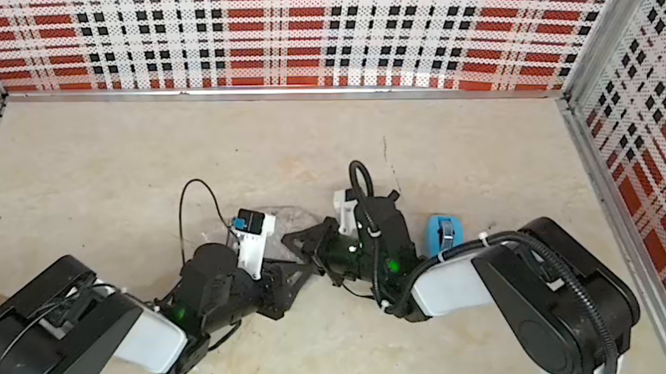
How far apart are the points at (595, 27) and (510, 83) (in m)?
0.185
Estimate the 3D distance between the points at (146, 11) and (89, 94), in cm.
25.4
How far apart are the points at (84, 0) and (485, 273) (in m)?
0.857
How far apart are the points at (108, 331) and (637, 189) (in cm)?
97.8
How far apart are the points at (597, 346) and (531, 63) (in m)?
0.826
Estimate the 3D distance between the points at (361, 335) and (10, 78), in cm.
85.3
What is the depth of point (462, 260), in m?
0.649
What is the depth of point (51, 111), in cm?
124.8
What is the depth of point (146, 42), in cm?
119.8
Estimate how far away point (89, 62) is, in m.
1.235
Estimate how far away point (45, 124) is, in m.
1.227
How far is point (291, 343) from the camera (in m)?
0.910
